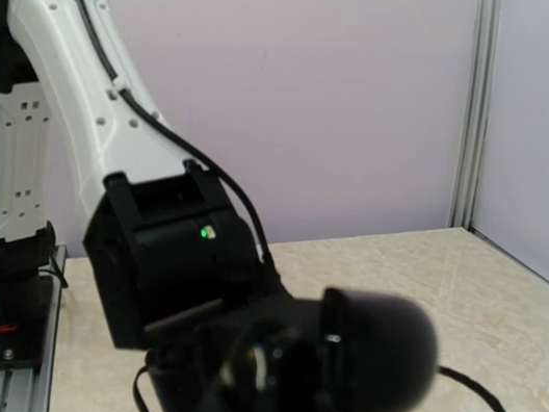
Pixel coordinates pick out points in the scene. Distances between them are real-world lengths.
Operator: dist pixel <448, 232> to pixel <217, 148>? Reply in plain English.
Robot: A straight line from pixel <448, 232> to pixel <217, 148> would be 44.7 cm long.
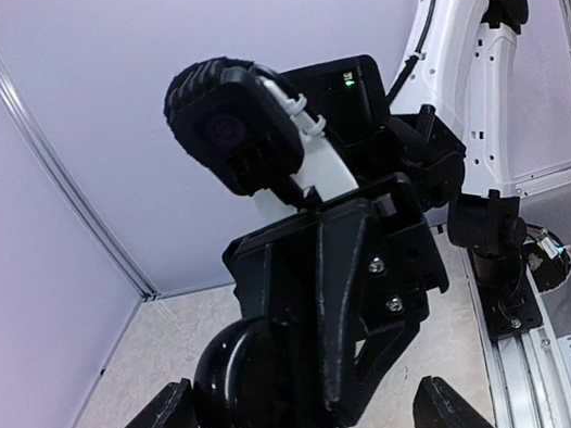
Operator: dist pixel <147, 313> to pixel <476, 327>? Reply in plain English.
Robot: A straight line from pixel <147, 313> to pixel <476, 327> would be 67.5 cm long.
